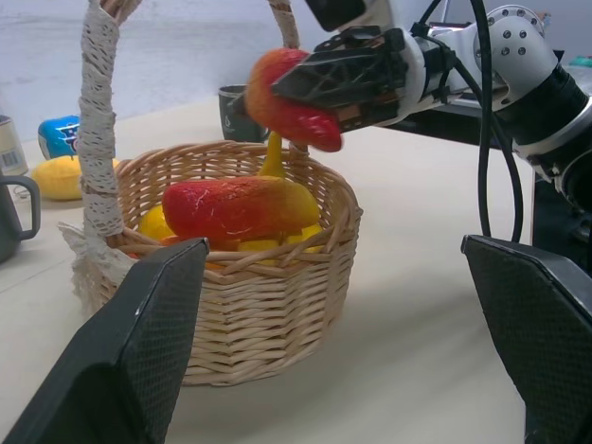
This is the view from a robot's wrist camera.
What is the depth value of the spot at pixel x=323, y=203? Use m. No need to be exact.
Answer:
0.34m
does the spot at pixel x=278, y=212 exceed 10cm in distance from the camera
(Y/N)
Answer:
Y
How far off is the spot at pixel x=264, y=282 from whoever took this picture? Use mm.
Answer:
202mm
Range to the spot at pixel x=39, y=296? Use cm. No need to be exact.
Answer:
31cm
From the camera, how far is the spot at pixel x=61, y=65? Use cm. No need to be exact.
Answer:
66cm
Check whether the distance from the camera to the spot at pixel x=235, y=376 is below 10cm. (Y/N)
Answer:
N
